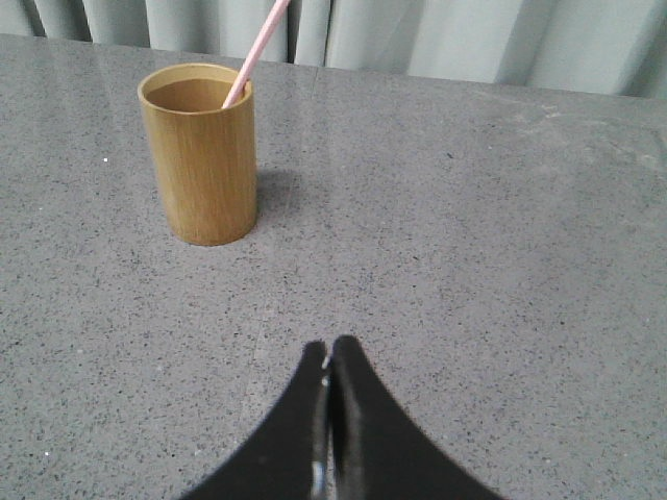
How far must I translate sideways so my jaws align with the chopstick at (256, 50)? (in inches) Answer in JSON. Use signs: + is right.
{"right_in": -2.4}
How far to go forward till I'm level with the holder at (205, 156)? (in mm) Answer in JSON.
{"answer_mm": 273}
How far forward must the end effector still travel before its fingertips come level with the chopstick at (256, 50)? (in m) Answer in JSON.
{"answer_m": 0.311}
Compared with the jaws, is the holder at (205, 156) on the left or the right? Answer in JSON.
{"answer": "left"}
